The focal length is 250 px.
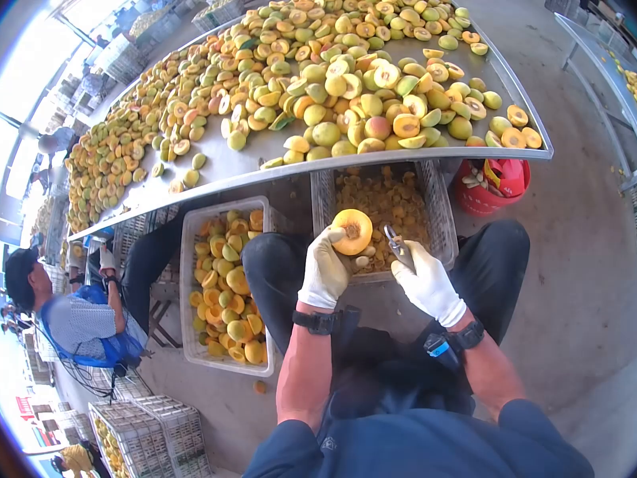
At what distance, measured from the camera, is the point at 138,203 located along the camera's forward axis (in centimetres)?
68.8

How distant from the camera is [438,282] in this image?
0.323 m

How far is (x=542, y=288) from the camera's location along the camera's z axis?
61.3cm

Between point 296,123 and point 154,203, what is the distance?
1.630 ft

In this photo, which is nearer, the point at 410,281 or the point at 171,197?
the point at 410,281

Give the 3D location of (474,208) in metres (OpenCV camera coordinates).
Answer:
(0.515, -0.105, 0.687)

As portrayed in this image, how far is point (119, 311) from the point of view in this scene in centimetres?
62.7

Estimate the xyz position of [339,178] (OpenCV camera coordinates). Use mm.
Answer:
(77, -231, 909)

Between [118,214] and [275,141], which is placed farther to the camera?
[118,214]

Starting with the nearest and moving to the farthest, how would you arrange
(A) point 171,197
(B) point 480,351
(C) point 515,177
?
(B) point 480,351 → (C) point 515,177 → (A) point 171,197

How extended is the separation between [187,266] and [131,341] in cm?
40.0

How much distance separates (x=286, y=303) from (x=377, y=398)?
9.17 inches

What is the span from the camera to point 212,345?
0.709m

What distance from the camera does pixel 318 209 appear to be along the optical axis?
65.0cm

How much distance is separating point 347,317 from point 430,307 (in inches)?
5.42

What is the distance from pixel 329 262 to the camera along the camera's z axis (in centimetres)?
37.9

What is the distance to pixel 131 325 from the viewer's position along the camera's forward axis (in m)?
0.656

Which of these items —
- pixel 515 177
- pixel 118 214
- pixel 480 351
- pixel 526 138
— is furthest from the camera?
pixel 118 214

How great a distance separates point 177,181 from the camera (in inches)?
24.61

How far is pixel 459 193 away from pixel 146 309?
122.9cm

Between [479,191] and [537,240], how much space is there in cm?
36.3

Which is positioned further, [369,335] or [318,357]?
[369,335]

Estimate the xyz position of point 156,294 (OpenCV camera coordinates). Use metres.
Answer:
(-0.855, 0.279, 1.053)
